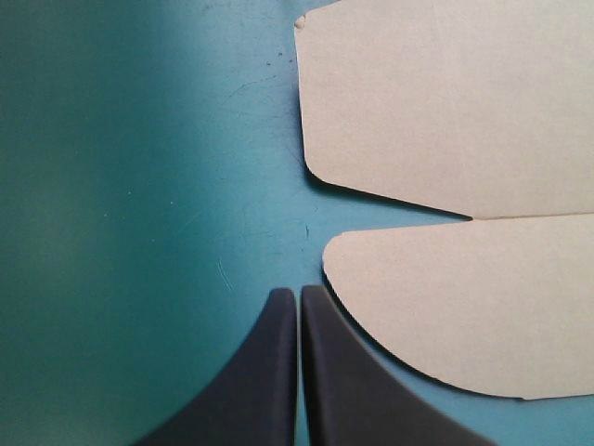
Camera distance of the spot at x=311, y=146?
That's 11.3in.
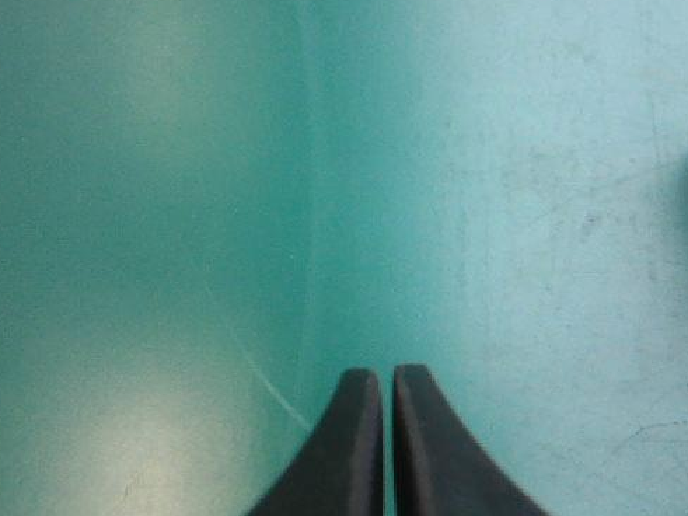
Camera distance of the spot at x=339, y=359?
That's 11.6in.
